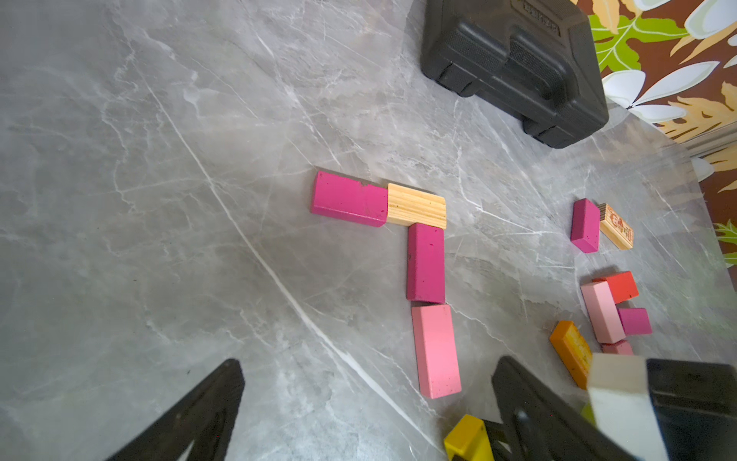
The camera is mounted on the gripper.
farther from camera (the spot at (546, 187) vs the spot at (94, 73)) = the spot at (546, 187)
farther from camera (the yellow block located at (466, 437) vs the spot at (468, 384)) = the spot at (468, 384)
farther from camera (the spot at (593, 91) vs the magenta block located at (425, 261)) = the spot at (593, 91)
farther from camera (the spot at (533, 340) vs the spot at (459, 428)) = the spot at (533, 340)
estimated depth of the spot at (424, 444) = 7.5 inches
true distance the magenta block located at (425, 261) to the yellow block located at (466, 437) = 4.7 inches
